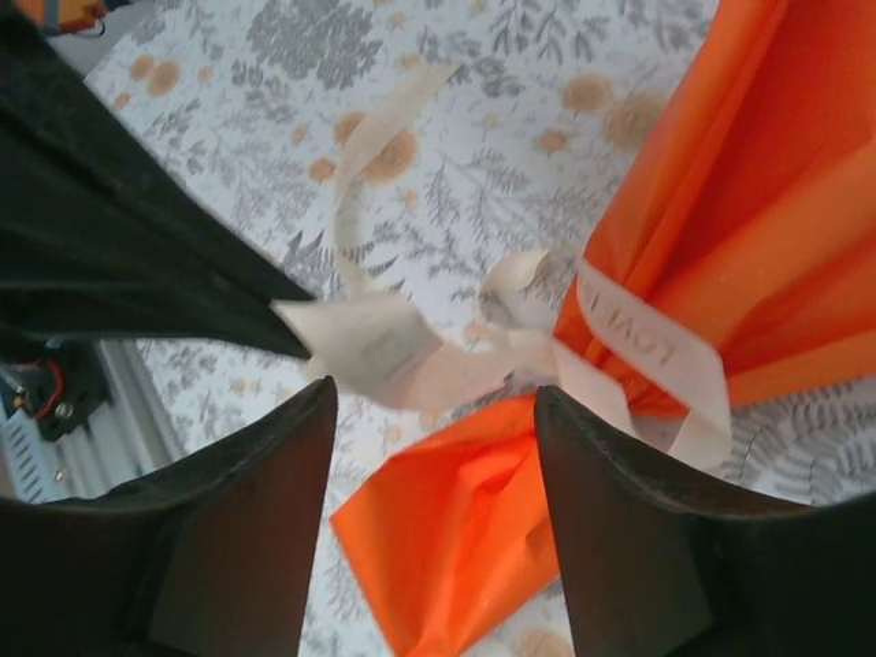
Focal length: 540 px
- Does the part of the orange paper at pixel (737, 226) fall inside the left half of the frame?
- no
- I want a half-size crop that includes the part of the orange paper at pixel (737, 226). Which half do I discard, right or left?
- left
